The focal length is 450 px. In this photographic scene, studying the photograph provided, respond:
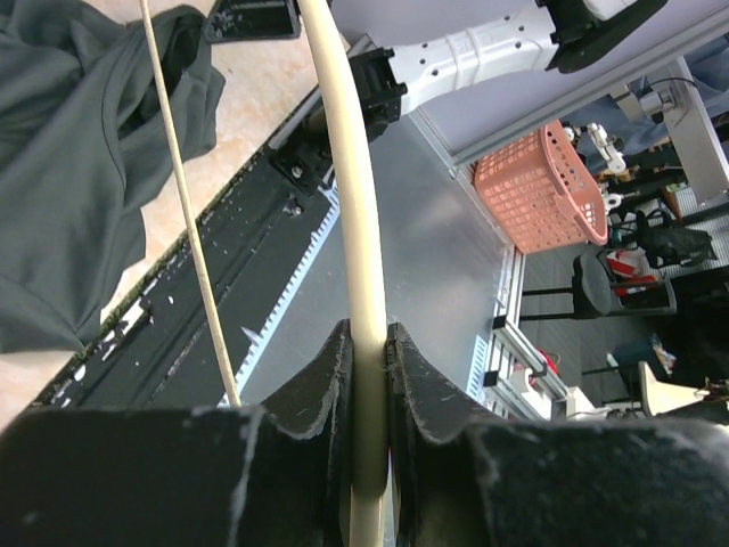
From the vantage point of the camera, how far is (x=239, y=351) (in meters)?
0.44

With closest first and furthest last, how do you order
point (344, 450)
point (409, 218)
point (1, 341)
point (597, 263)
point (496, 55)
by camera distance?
point (344, 450), point (1, 341), point (496, 55), point (409, 218), point (597, 263)

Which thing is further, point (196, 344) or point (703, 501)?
point (196, 344)

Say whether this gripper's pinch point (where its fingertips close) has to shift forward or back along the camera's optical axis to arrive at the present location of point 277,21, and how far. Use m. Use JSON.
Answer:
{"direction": "forward", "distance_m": 0.184}

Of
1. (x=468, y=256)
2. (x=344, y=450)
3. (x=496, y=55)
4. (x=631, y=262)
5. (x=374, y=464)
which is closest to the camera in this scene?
(x=344, y=450)

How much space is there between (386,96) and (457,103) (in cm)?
37.7

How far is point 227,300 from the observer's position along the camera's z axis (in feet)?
1.47

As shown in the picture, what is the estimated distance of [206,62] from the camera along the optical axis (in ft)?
1.27

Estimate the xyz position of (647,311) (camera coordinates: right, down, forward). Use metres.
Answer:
(1.303, 0.176, 2.073)

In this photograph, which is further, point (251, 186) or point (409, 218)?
point (409, 218)

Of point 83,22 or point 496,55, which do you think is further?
point 496,55

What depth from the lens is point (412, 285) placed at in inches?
27.05

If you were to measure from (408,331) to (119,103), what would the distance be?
44.7 centimetres

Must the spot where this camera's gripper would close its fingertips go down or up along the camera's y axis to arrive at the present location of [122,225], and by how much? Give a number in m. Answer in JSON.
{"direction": "up", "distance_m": 0.059}

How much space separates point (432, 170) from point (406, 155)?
0.08m

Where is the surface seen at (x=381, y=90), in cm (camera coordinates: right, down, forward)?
(1.2, -20.9, 50.4)

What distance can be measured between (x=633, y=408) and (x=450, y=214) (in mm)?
3100

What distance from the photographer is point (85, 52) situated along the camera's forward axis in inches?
13.51

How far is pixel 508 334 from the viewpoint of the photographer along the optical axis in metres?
0.83

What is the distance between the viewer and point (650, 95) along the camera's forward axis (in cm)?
91.1

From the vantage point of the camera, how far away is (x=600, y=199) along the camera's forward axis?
1.00 metres

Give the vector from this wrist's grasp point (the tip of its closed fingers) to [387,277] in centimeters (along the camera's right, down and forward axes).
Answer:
(2.4, -1.4, 49.7)

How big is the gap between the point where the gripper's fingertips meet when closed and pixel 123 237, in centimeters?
29.0

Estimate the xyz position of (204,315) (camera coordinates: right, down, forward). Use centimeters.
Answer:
(-16.0, 3.9, 42.8)

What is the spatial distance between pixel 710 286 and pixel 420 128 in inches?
169.80

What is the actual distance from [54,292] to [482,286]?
2.278ft

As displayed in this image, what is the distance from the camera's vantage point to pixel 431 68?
505 mm
